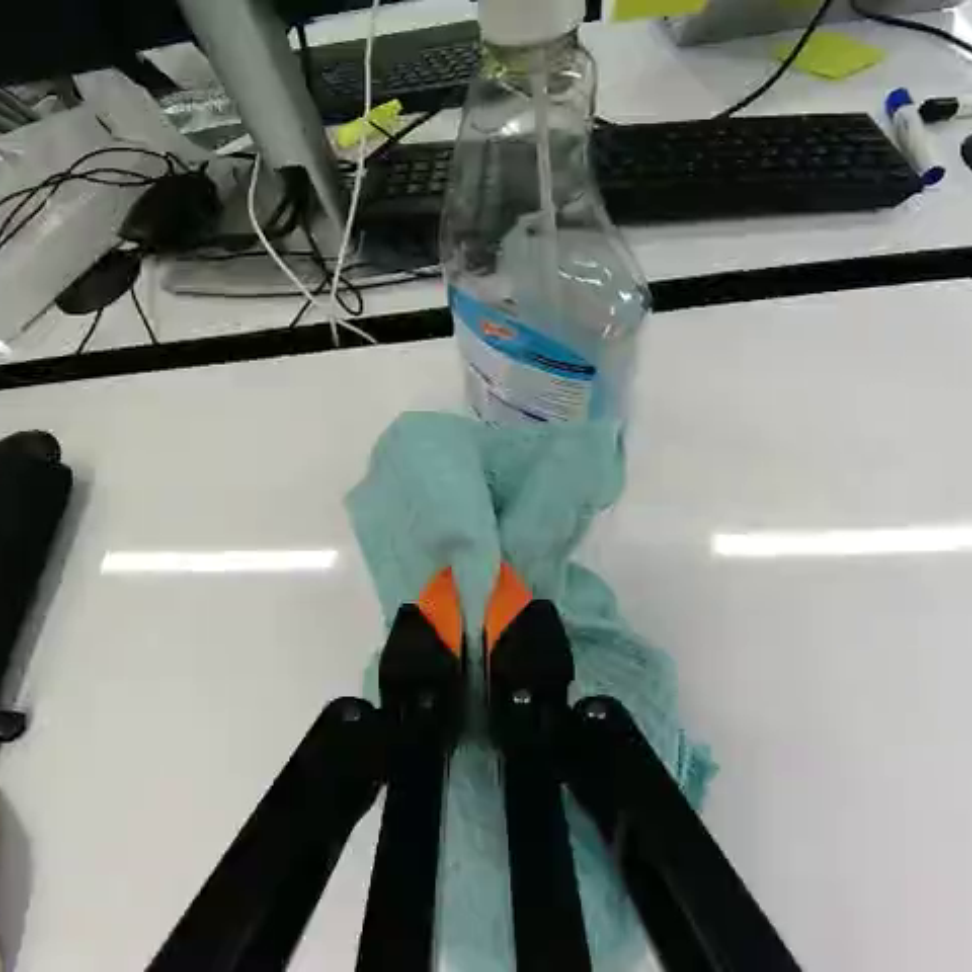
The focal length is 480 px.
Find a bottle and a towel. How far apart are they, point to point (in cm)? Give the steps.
Bottle: at (547, 294), depth ≈ 21.3 cm
Towel: at (458, 495), depth ≈ 15.3 cm
Gap in the image plane ≈ 9.8 cm
Depth gap = 21.3 − 15.3 = 6.0 cm
Distance = √(gap in the image plane² + depth gap²) = √(9.8² + 6.0²) = 11.5 cm
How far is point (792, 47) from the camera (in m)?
0.481
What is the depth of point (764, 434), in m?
0.309
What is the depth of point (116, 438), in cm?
38.9
